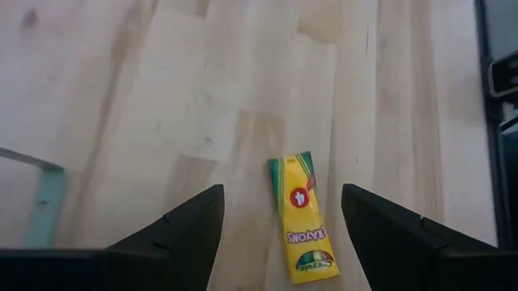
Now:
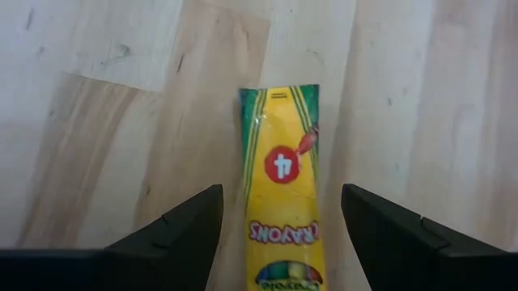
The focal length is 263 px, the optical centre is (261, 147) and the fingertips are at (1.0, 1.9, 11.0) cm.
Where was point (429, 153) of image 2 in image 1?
[384, 188]
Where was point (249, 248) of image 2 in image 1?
[289, 248]
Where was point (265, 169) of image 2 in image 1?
[290, 201]
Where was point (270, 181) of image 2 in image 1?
[294, 207]
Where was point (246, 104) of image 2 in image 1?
[273, 167]
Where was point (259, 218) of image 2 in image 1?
[291, 230]
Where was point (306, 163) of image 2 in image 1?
[312, 195]
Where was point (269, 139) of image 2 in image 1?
[290, 184]
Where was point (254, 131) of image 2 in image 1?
[281, 181]
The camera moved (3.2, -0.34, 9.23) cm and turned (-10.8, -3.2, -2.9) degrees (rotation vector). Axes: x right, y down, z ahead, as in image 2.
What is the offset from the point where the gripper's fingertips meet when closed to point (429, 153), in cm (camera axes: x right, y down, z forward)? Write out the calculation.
Same point in image 1: (384, 188)
Lens distortion: small
With the camera's turn undone = (384, 188) rotated by (10.8, 3.2, 2.9) degrees = (400, 145)
Parallax in x = 400 - 429 = -29 px
Pixels from centre = 400 - 261 = 139 px
Depth = (focal length * move right - pixels from centre * move ahead) / parallax = (263 * 3.2 - 139 * 9.23) / (-29) = (841.6 - 1282.97) / (-29) = -441.37 / (-29) = 15.2 cm
Right of the camera ~ 9.9 cm
Down from the camera ~ 0.3 cm
Offset = (right, down, depth) - fingertips = (9.9, 0.3, 15.2) - (1.0, 1.9, 11.0) = (8.9, -1.6, 4.2) cm
Is that point where the fingertips would close? no
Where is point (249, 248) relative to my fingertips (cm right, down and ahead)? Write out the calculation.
Same point in image 1: (289, 248)
Lens distortion: small
With the camera's turn undone = (289, 248) rotated by (10.8, 3.2, 2.9) degrees = (298, 196)
Parallax in y = 196 - 248 = -52 px
Pixels from centre = 196 - 147 = 49 px
Depth = (focal length * move down - pixels from centre * move ahead) / parallax = (263 * (-0.34) - 49 * 9.23) / (-52) = (-89.42 - 452.27) / (-52) = -541.69 / (-52) = 10.4 cm
Right of the camera = (x - centre x) * depth / focal length = (249 - 261) * 10.4 / 263 = -0.5 cm
Down from the camera = (y - centre y) * depth / focal length = (248 - 147) * 10.4 / 263 = 4.0 cm
Offset = (right, down, depth) - fingertips = (-0.5, 4.0, 10.4) - (1.0, 1.9, 11.0) = (-1.5, 2.1, -0.6) cm
Is that point where the fingertips would close? maybe
